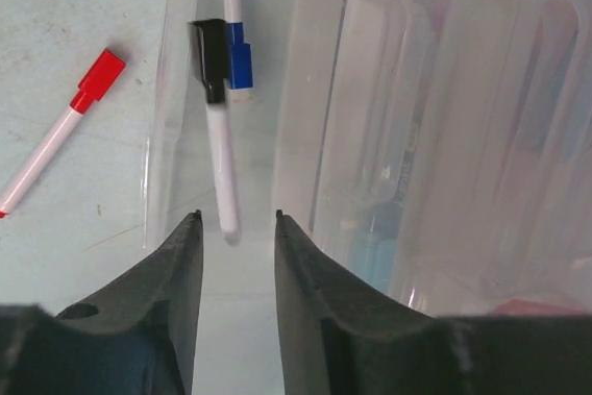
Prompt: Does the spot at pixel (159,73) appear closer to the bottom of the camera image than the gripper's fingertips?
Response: no

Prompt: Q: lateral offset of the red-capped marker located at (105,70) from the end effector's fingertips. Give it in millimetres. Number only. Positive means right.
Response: -67

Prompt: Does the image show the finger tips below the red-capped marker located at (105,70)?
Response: yes

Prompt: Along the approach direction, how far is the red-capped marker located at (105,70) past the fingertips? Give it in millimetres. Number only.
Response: 99

